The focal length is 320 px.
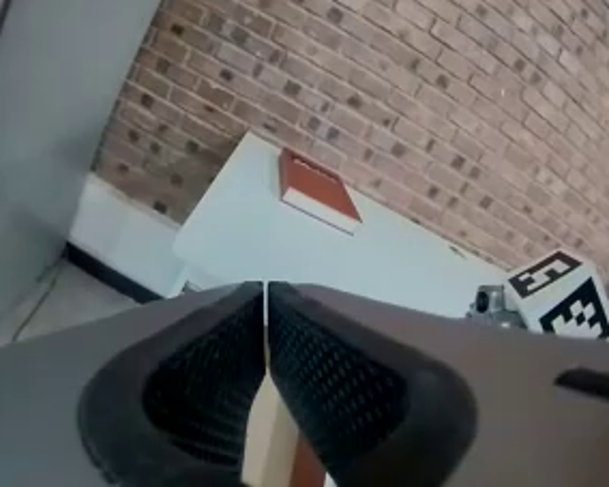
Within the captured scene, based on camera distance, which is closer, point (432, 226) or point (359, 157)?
point (359, 157)

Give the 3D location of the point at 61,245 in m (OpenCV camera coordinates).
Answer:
(-0.814, 0.062, 0.957)

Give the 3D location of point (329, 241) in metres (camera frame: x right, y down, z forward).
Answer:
(0.045, -0.003, 0.616)

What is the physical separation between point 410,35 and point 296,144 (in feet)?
1.485

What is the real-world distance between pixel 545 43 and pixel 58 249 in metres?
1.742

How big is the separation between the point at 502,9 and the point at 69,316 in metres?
1.628

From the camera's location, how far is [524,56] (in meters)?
0.797

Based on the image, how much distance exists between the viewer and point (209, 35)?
2.359 ft

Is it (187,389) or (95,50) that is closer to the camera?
(187,389)

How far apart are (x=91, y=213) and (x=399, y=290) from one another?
0.947m

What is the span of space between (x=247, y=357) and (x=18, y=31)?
51.0 centimetres

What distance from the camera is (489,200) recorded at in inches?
41.00

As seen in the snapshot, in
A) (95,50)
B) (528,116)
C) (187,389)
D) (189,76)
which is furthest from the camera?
(528,116)

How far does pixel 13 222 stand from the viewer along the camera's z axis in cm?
57.4

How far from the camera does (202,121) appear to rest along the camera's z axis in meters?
0.852

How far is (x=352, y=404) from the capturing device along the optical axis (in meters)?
0.083

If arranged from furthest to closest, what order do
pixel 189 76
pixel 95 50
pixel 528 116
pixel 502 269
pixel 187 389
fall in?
pixel 502 269 > pixel 528 116 > pixel 189 76 > pixel 95 50 > pixel 187 389

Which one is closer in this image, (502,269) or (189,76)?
(189,76)

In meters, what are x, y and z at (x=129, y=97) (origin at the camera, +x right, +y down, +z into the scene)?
(-0.520, -0.405, 0.798)

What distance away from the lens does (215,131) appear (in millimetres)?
871

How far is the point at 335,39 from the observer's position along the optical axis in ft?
2.457

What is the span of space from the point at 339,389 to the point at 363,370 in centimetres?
1.3

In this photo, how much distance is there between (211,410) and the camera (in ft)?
0.291
